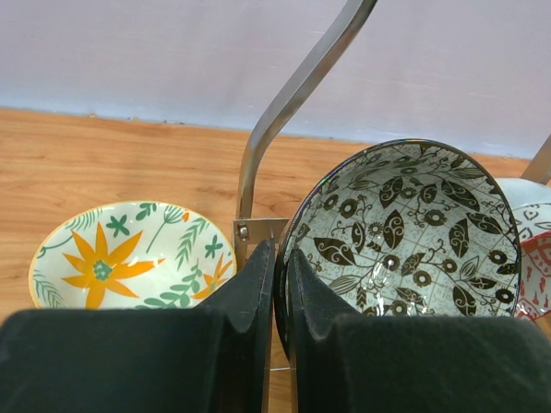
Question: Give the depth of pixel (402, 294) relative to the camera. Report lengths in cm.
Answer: About 18.2 cm from the camera.

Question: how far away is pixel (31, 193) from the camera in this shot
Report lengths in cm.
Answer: The depth is 37.9 cm.

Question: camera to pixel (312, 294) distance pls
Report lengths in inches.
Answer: The depth is 3.6 in.

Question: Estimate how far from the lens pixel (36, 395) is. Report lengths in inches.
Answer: It's 1.2 in away.

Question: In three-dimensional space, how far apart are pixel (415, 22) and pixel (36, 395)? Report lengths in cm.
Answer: Roughly 53.4 cm.

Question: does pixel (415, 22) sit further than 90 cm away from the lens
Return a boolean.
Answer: False

